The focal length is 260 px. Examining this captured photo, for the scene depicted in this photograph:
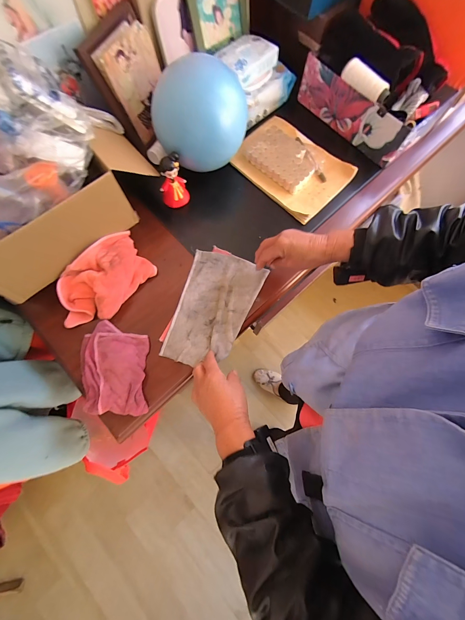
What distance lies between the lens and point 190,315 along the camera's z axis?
1.726 ft

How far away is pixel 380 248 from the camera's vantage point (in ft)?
1.242

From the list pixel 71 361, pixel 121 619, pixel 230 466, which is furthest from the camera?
pixel 121 619

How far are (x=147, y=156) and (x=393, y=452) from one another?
2.303 ft

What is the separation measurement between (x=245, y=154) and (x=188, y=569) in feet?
5.012

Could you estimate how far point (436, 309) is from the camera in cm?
21.2

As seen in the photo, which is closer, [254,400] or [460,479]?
[460,479]

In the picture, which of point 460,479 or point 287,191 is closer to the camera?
point 460,479

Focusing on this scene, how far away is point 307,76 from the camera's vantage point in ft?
2.120

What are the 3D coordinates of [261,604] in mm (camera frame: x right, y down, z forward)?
(27, 274, 244)

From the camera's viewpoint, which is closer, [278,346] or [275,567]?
[275,567]

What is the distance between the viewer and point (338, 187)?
617 millimetres

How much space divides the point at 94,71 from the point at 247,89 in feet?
1.073

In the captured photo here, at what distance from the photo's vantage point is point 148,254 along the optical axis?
0.561m

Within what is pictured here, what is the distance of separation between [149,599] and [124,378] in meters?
1.186

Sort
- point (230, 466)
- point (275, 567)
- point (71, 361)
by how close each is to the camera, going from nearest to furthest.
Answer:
point (275, 567) < point (230, 466) < point (71, 361)

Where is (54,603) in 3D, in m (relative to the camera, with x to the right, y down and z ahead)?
(-0.693, 1.145, 1.026)

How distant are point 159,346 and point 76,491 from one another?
3.525ft

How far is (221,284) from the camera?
540mm

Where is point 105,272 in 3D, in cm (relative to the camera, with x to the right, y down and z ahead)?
(-23.8, -6.9, 49.3)

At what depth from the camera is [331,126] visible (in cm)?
68.1

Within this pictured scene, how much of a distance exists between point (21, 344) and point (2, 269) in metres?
0.212

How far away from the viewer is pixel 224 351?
0.505 meters
